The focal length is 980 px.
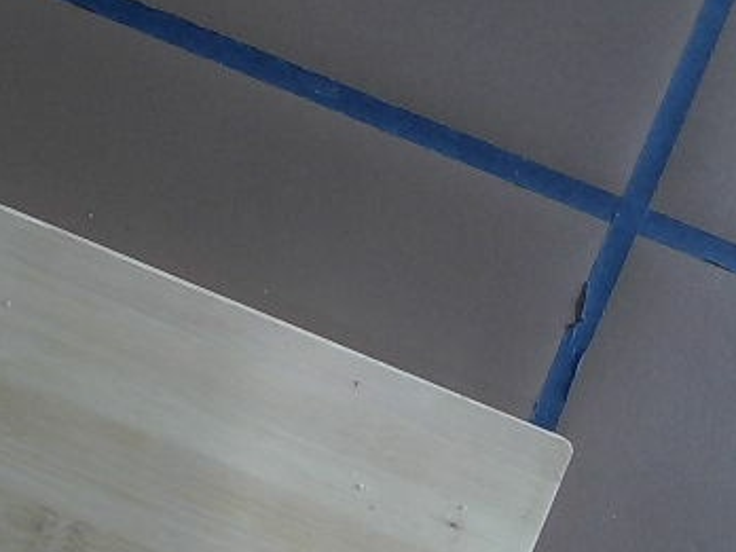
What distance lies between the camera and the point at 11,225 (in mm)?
348

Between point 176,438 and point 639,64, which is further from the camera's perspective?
point 639,64

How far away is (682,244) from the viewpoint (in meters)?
0.374

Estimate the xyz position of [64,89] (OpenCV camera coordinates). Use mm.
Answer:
(-112, -68, 362)

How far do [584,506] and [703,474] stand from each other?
47mm

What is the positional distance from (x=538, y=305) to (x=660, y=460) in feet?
0.246

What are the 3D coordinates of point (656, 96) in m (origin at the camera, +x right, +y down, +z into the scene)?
(0.108, -0.067, 0.377)

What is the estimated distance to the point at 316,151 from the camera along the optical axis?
36.7 cm

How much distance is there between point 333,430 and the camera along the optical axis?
0.352 meters

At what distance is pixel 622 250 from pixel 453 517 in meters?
0.118

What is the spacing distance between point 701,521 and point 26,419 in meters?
0.253

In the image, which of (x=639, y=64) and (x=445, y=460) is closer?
(x=445, y=460)

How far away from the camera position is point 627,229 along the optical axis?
37.3 cm

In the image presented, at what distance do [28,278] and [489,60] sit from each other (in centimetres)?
18.7

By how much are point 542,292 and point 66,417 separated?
0.181m

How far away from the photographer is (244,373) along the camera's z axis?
35.1cm

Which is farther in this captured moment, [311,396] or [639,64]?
[639,64]

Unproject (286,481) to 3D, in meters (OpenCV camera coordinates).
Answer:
(-0.029, 0.074, 0.349)

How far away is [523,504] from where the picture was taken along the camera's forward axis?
0.355 meters

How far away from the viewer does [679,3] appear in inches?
14.93

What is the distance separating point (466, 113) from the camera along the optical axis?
372 millimetres
